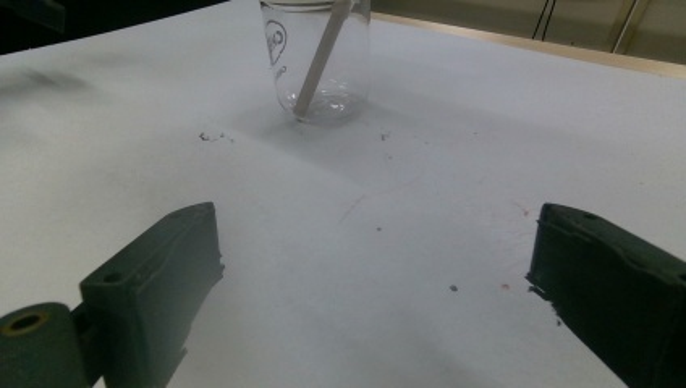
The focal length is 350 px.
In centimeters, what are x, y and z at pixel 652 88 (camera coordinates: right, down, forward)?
(25.6, -8.7, 28.8)

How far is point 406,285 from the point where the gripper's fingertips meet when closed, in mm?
56

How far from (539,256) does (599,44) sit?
1.496 m

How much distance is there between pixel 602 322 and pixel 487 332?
70mm

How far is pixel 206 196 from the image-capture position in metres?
0.204

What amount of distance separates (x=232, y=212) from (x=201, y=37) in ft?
1.161

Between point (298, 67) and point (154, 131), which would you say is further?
point (154, 131)

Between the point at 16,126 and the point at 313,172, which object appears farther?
the point at 16,126

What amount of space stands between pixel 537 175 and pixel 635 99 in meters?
0.148

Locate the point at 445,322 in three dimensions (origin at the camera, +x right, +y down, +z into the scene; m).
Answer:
(0.041, 0.051, 0.138)

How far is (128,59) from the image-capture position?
1.305ft

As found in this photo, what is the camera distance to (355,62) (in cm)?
24.4

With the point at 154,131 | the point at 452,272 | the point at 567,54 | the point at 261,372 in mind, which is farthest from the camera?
the point at 567,54

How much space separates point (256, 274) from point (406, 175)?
10.4 centimetres

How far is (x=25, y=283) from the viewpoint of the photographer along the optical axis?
162 millimetres

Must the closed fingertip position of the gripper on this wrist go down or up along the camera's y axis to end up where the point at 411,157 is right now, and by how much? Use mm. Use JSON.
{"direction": "up", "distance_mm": 30}

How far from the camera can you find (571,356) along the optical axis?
0.414 feet

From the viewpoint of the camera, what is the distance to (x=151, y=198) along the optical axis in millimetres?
205

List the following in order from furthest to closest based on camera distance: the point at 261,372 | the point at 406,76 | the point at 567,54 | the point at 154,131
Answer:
1. the point at 567,54
2. the point at 406,76
3. the point at 154,131
4. the point at 261,372

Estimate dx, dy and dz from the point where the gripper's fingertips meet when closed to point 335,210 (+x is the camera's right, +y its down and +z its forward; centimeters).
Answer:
(-1.2, 0.3, 7.8)

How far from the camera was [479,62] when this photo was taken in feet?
1.133

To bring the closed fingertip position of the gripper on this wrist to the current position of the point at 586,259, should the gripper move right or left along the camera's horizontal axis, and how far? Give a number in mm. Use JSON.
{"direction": "right", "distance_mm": 42}

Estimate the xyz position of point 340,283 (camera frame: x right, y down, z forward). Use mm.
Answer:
(-1, 40, 154)

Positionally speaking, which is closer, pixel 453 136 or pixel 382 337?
pixel 382 337

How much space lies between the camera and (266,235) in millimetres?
179

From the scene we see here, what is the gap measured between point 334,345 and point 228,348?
0.040 meters

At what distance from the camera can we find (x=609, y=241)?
0.069 meters
